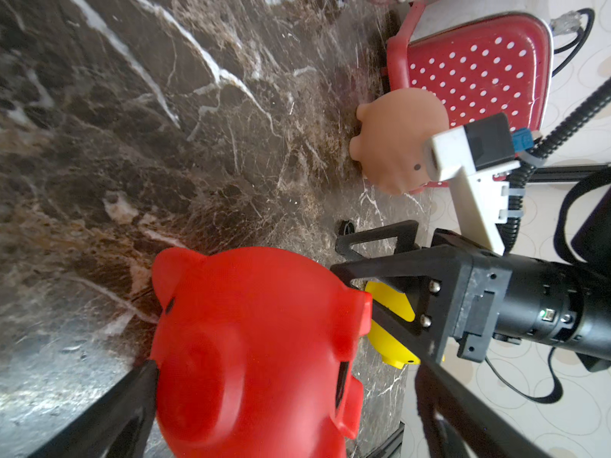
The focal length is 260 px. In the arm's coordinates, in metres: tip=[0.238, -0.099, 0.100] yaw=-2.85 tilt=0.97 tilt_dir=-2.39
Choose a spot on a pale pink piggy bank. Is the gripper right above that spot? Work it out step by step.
Pale pink piggy bank: pixel (395, 138)
Going straight down, the gripper lands at: (286, 373)
Error right in the image: about 0.237 m
Error up in the image: about 0.125 m
Image right, in the arm's axes = (cos(yaw), sin(yaw)) = (cos(-2.85), sin(-2.85)) = (-0.958, -0.287)
Image up, in the arm's axes = (-sin(yaw), cos(yaw)) = (0.287, -0.958)
Move = error right * image right + error up * image up = 0.237 * (-0.958, -0.287) + 0.125 * (0.287, -0.958) = (-0.191, -0.188) m
Target = tip + move = (0.238, -0.099) + (-0.191, -0.188) = (0.047, -0.287) m
Length of the move = sqrt((-0.191)^2 + (-0.188)^2) = 0.268 m
Lined up (within 0.02 m)? 0.268 >= 0.02, so no
